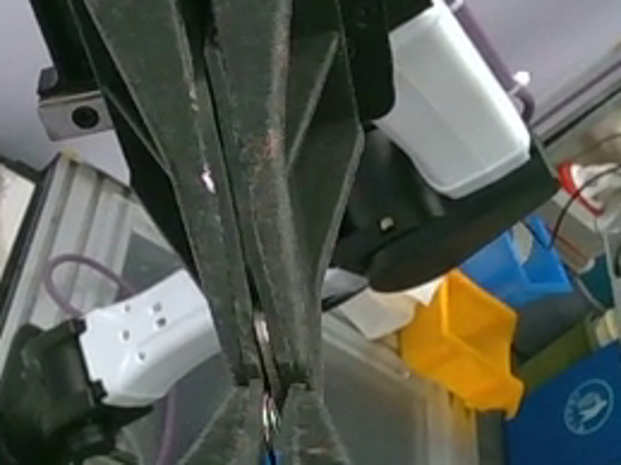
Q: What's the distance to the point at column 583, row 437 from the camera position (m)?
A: Approximately 2.424m.
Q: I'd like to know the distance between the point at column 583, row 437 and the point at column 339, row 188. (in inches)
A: Approximately 94.7in.
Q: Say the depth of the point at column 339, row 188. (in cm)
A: Approximately 19.3cm.
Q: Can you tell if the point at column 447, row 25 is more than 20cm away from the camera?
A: Yes.
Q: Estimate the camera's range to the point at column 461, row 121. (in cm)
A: Approximately 45.3cm.
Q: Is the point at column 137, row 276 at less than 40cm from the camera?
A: No.
